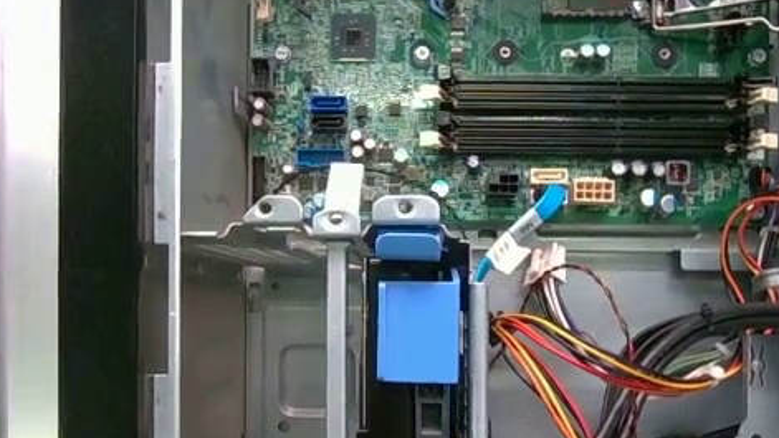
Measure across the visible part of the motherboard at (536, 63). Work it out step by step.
Physical span ≈ 24.4 cm
Edge pixels: (252, 63), (769, 63)
Apparent span = 769 − 252 = 517 px
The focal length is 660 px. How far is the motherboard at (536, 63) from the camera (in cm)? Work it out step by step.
Distance = focal length × physical span / apparent span = 660 × 24.4 / 517 = 31.1 cm
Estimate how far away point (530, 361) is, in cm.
26.3
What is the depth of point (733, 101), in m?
0.301
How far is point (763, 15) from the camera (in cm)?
29.9
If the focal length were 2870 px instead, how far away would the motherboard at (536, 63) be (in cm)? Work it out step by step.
Distance = focal length × physical span / apparent span = 2870 × 24.4 / 517 = 135.5 cm
